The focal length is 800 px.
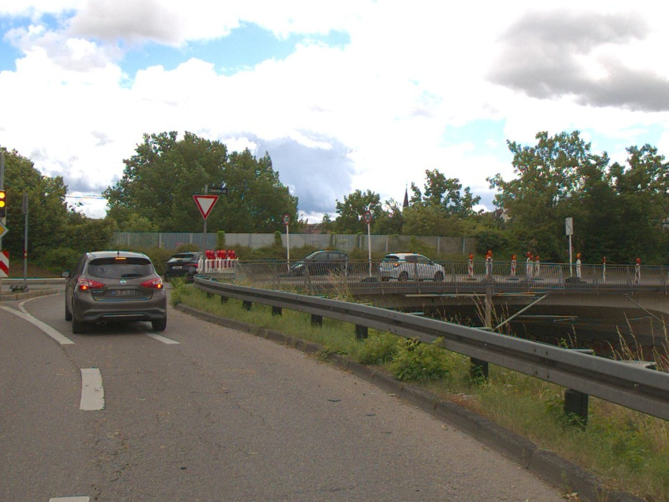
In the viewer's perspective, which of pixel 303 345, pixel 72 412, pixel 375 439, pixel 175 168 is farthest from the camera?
pixel 175 168

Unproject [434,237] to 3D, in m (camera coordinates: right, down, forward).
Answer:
(7.18, -0.93, 57.59)

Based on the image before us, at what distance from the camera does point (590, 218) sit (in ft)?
198

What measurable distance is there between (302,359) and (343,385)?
241 cm

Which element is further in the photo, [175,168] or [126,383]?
[175,168]

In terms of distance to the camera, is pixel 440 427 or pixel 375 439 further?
pixel 440 427

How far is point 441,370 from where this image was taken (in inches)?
360

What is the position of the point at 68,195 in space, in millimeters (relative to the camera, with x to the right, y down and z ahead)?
(-15963, -3149, 47947)

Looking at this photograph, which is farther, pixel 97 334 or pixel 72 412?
pixel 97 334

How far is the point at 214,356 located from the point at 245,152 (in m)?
66.5

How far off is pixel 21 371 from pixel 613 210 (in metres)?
55.0

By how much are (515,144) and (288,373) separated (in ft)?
181

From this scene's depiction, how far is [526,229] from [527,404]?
53.6m

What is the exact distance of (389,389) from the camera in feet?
30.3

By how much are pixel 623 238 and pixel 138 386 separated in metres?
57.3

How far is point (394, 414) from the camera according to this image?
25.8 ft

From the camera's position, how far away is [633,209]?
59577mm

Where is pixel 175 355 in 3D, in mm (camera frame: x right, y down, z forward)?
(-2445, 1532, 12279)

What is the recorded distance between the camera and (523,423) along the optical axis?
6767mm

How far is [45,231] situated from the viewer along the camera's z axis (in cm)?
4570

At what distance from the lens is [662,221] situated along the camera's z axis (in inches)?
2654

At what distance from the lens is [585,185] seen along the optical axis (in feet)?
195

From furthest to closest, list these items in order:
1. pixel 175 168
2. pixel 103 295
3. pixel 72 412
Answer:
1. pixel 175 168
2. pixel 103 295
3. pixel 72 412
